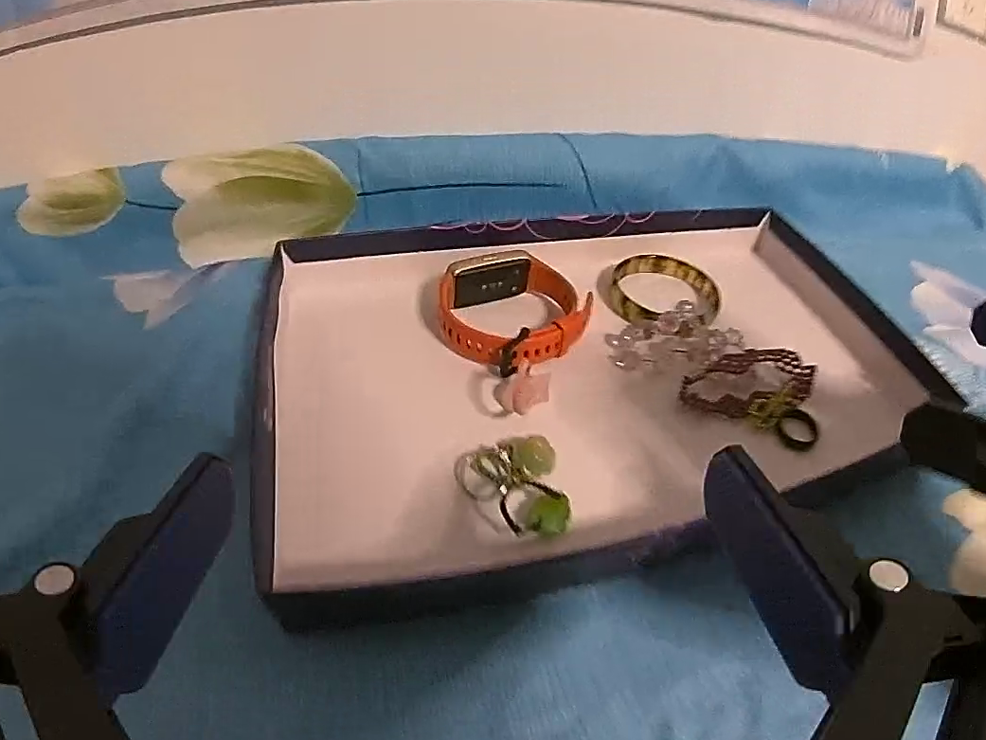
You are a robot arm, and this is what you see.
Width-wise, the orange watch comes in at seven centimetres.
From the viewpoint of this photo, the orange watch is twenty-eight centimetres away.
